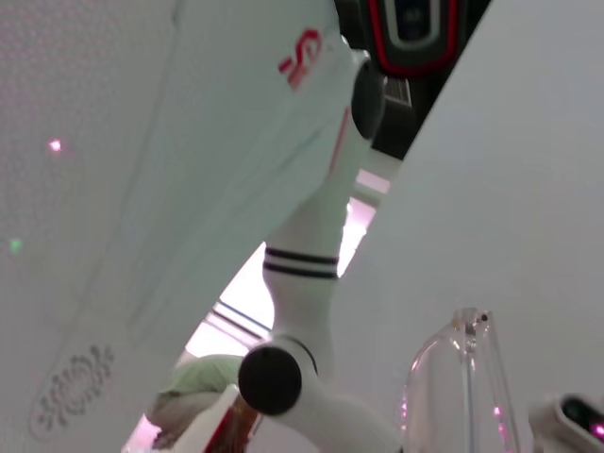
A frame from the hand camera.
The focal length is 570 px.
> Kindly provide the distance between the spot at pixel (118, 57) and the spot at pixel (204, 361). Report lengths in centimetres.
Around 195.9 centimetres.
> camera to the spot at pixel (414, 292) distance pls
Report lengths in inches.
Around 28.7 inches.
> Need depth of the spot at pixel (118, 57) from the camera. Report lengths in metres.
Around 0.171 metres.
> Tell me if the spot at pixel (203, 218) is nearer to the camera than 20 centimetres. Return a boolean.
False
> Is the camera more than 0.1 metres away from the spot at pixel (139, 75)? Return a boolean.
True
